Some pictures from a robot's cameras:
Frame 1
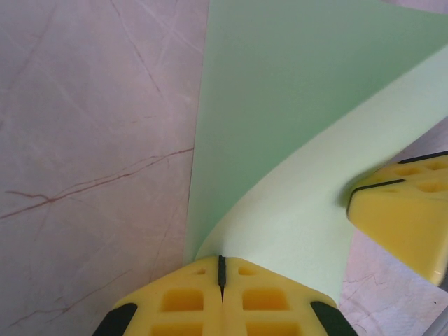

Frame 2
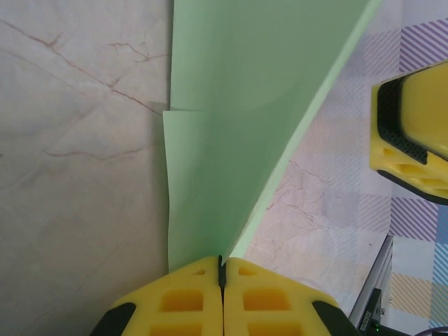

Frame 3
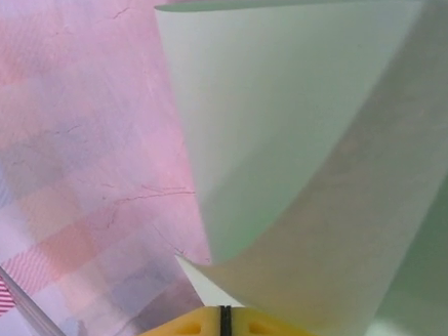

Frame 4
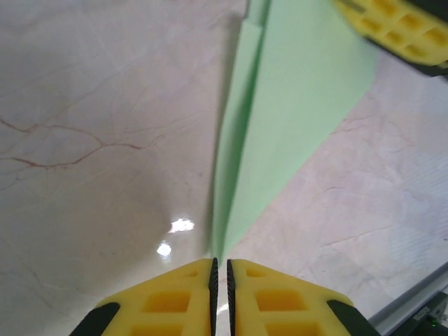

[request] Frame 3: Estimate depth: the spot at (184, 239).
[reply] 5in.
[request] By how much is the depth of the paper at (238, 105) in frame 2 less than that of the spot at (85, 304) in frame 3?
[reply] 8in.
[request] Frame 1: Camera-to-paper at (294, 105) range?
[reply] 4in.
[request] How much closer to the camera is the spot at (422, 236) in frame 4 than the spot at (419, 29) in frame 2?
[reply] 9in.
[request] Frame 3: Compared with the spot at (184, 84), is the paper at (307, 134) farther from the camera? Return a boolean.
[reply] False
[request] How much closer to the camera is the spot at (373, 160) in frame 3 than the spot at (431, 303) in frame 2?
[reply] 20in.
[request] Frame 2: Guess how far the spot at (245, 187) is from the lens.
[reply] 4in.
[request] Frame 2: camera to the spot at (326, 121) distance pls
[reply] 8in.
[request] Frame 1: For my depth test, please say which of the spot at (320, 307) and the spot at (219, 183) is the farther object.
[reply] The spot at (219, 183).
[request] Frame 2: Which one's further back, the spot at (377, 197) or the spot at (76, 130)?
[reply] The spot at (377, 197).
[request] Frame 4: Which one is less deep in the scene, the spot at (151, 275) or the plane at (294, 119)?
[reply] The spot at (151, 275).
